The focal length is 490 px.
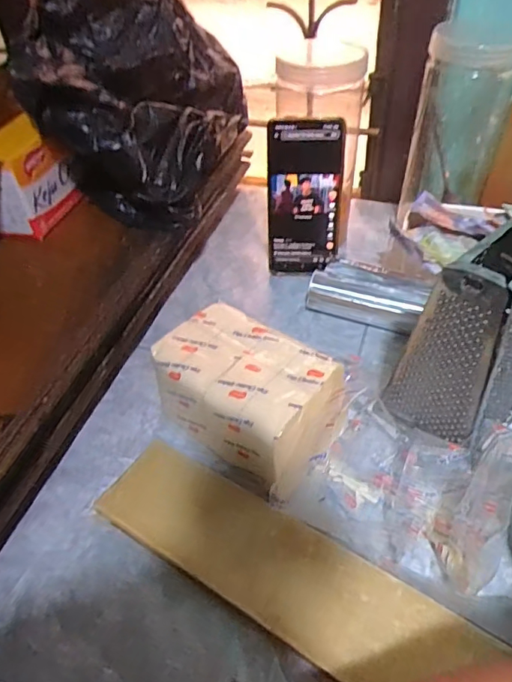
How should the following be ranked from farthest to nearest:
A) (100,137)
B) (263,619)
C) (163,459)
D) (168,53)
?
(168,53) > (100,137) > (163,459) > (263,619)

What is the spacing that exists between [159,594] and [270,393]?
15.6cm

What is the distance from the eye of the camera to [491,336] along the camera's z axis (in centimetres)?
31.6

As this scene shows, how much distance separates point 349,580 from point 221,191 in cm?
46.8

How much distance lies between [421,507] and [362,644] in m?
0.108

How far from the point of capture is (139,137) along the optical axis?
460 millimetres

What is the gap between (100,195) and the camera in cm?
52.7

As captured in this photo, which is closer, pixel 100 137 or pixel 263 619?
pixel 263 619

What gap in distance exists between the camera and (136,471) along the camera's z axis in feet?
1.280

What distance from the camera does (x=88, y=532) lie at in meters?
0.363

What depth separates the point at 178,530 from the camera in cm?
35.5

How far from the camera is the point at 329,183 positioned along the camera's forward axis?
50.7 cm

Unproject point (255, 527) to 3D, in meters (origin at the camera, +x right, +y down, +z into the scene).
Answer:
(-0.001, 0.131, 0.344)

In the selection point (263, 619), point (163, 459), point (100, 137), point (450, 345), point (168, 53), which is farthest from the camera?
point (168, 53)

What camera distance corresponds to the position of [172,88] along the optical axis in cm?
55.9

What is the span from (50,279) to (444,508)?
1.281 feet

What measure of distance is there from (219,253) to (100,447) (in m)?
0.284

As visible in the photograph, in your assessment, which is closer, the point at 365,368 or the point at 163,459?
the point at 163,459

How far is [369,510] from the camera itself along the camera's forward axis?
0.367m

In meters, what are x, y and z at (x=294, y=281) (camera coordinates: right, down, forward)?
(0.045, -0.068, 0.566)

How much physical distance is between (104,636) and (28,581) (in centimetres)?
6.9

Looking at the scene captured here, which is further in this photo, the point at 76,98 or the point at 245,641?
the point at 76,98

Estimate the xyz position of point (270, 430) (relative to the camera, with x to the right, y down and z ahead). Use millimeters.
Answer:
(10, 61, 332)
